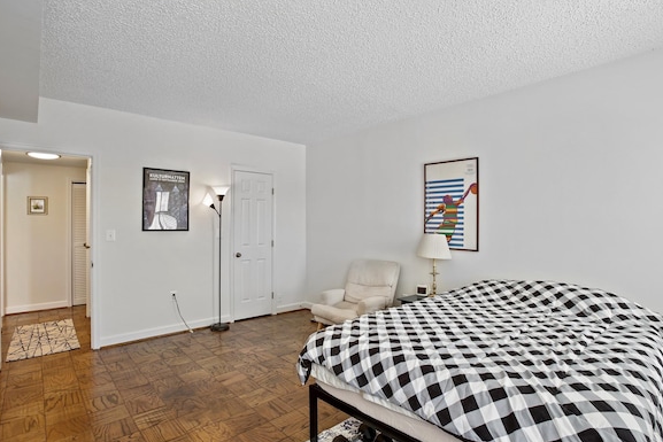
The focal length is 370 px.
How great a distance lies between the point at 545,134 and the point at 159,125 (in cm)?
395

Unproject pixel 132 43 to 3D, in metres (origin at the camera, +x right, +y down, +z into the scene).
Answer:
(-1.31, -1.17, 2.50)

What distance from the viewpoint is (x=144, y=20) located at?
2220 mm

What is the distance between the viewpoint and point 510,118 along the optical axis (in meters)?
3.31

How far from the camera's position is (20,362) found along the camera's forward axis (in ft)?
11.3

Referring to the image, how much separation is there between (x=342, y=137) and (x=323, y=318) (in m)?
2.43

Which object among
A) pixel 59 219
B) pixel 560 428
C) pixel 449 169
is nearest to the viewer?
pixel 560 428

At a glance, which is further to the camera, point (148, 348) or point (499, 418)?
point (148, 348)

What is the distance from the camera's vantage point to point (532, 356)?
1.75 metres

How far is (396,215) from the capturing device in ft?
14.2

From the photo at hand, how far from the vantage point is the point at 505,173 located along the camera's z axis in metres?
3.35

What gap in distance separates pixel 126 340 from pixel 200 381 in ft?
4.95

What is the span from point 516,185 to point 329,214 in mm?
2613

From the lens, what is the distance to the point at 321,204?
5.39 metres

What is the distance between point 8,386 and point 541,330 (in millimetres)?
3946

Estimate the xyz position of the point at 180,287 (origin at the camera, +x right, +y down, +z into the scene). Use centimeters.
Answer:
(-179, 80, 443)

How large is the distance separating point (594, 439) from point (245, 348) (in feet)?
10.7

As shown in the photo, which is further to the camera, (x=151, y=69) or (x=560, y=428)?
(x=151, y=69)

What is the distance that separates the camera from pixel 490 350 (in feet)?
6.04

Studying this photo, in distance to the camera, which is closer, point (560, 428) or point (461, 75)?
point (560, 428)

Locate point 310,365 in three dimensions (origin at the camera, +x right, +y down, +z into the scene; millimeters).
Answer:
(-121, 861, 2178)

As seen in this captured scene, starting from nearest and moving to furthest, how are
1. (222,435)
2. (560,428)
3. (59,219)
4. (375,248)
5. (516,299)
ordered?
(560,428) → (222,435) → (516,299) → (375,248) → (59,219)

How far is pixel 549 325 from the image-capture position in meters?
2.31
